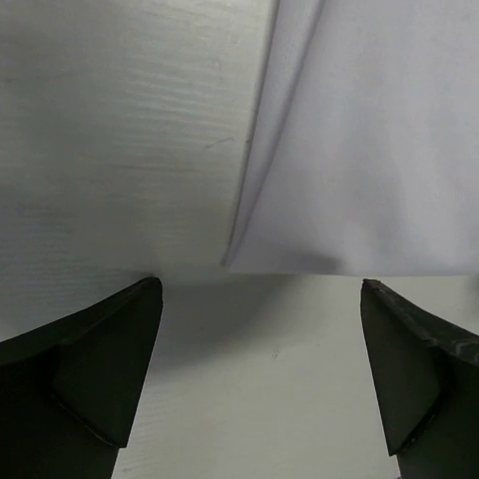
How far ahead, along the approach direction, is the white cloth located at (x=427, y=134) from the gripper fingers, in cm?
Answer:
6.2 centimeters
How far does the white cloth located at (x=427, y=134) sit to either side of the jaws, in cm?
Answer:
Right by 7.2 centimeters
